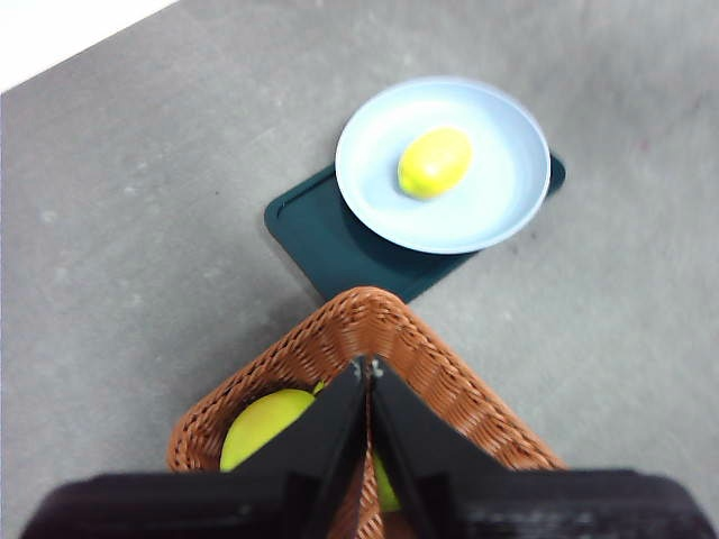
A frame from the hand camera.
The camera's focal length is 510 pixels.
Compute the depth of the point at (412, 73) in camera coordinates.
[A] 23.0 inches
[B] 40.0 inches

A

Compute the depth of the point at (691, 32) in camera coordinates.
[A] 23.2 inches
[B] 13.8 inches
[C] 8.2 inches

A

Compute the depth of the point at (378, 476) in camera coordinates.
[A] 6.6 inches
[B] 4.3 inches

B

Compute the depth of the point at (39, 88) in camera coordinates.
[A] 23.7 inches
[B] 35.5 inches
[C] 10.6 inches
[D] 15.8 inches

A

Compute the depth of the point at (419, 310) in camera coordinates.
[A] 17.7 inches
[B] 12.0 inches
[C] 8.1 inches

A

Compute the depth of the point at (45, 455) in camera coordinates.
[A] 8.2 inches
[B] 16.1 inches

B

